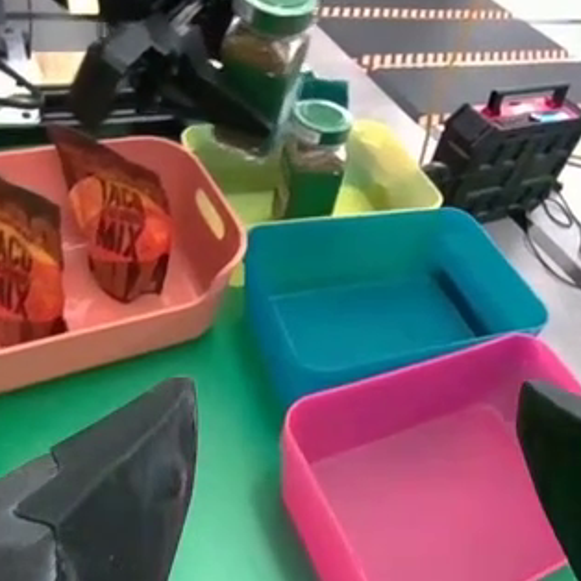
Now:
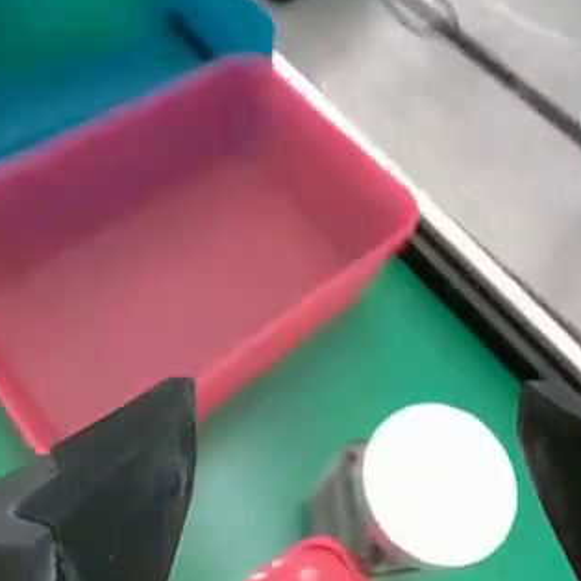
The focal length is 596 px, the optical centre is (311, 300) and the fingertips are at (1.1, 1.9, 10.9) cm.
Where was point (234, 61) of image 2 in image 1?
[518, 333]
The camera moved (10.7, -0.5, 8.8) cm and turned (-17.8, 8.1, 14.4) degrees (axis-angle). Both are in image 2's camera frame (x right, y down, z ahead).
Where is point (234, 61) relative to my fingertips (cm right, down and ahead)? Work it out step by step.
In image 1: (518, 333)
Lens distortion: small
Without the rotation = (518, 333) rotated by (17.8, -8.1, -14.4) degrees = (413, 105)
Shift in x = 413 - 234 = 179 px
Pixels from centre = 413 - 311 = 102 px
Depth = (focal length × move right - pixels from centre × move ahead) / shift = (596 × 10.7 - 102 × 8.8) / 179 = (6377.2 - 897.6) / 179 = 5479.6 / 179 = 30.6 cm
Right of the camera = (x - centre x) × depth / focal length = (234 - 311) × 30.6 / 596 = -4.0 cm
Down from the camera = (y - centre y) × depth / focal length = (61 - 300) × 30.6 / 596 = -12.3 cm
From the fingertips = (right, down, depth) - fingertips = (-4.0, -12.3, 30.6) - (1.1, 1.9, 10.9) = (-5.1, -14.2, 19.7) cm
Between the fingers? no
